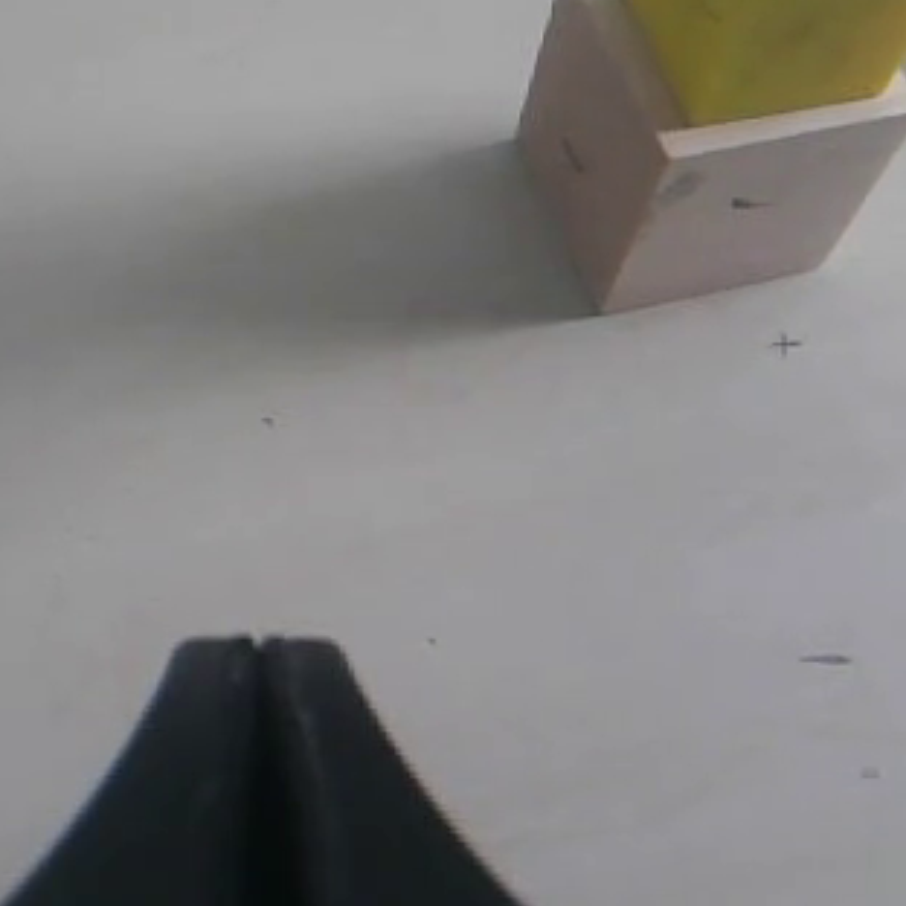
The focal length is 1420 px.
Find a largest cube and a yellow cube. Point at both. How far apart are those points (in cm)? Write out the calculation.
Largest cube: at (678, 210), depth ≈ 42.0 cm
Yellow cube: at (762, 30), depth ≈ 37.4 cm
Gap across the image ≈ 4.2 cm
Depth gap = 42.0 - 37.4 = 4.6 cm
Total distance = √(gap across the image² + depth gap²) = √(4.2² + 4.6²) = 6.2 cm
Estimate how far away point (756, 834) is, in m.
0.376
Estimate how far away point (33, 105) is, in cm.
50.5
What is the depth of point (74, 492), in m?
0.424
